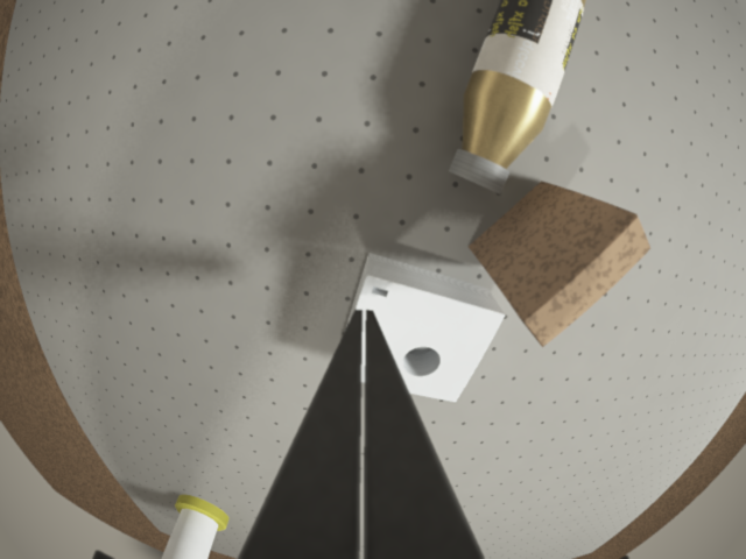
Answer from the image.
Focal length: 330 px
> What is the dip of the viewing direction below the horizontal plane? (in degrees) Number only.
66
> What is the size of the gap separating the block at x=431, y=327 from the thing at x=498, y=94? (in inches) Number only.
2.4
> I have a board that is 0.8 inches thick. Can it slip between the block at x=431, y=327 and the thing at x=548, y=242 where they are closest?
nope
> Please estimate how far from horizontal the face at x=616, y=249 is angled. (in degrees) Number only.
1
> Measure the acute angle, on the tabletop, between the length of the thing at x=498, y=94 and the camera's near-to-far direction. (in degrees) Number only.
16
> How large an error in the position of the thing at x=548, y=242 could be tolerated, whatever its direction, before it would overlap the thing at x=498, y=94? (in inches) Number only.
0.8
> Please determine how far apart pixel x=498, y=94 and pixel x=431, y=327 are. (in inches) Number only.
5.0
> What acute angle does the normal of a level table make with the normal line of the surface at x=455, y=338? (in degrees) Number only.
0
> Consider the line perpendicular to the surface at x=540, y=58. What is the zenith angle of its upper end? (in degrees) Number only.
2
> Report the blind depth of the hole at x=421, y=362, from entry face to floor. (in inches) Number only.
0.9
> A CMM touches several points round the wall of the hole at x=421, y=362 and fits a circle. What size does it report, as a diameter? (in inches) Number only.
0.9
